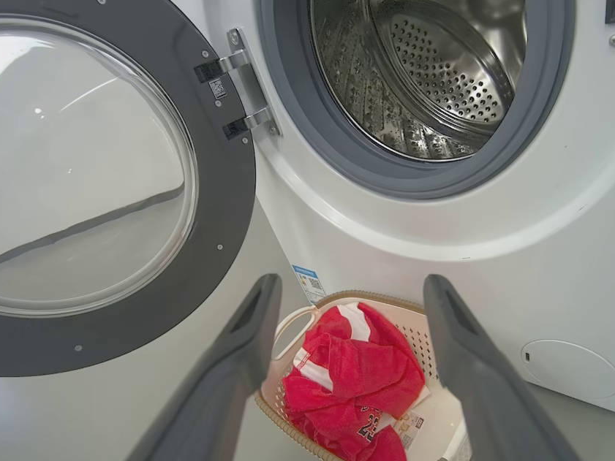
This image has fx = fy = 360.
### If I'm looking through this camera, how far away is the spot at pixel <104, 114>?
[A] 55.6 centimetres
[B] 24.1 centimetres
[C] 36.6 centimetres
C

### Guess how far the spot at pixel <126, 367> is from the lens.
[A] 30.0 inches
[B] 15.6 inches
A

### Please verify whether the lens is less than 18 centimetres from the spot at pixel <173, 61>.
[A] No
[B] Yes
A

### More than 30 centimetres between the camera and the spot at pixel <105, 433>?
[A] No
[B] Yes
B

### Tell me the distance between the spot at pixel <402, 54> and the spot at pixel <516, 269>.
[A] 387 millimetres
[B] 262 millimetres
A

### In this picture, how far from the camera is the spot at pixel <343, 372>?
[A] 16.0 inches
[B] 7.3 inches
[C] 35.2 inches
A

